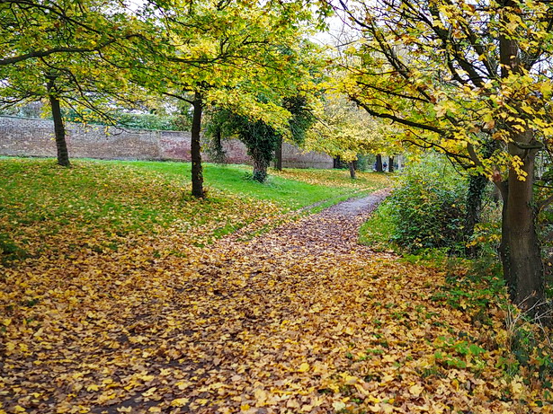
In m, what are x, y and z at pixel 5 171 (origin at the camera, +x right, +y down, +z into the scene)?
(-10.02, -1.34, 14.35)

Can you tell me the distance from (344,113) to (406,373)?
29.0 metres

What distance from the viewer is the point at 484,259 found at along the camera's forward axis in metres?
7.90

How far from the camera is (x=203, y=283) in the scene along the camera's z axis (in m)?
8.23

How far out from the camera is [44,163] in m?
17.0

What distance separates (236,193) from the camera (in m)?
18.3

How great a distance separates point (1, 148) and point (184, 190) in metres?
13.5

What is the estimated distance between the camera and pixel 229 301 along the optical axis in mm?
7387

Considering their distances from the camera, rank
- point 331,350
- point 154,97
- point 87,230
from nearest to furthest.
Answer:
point 331,350, point 87,230, point 154,97

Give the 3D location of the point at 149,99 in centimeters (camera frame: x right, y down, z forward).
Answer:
(-508, -434, 1534)

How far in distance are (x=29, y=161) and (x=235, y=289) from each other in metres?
14.3

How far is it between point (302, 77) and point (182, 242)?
17.8ft

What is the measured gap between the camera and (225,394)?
4.50m

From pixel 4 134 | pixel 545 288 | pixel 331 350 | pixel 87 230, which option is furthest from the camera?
pixel 4 134

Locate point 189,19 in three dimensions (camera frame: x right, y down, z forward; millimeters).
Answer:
(-2188, -4724, 9526)

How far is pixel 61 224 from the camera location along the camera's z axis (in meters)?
9.95

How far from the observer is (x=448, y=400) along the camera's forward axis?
4.25m

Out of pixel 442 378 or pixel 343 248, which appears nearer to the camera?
pixel 442 378

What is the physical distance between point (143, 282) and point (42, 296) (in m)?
1.84

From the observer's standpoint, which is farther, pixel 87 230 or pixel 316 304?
pixel 87 230

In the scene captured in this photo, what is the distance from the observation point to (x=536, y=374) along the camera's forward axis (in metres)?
4.82

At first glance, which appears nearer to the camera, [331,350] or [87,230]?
[331,350]

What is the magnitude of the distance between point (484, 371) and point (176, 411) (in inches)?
144
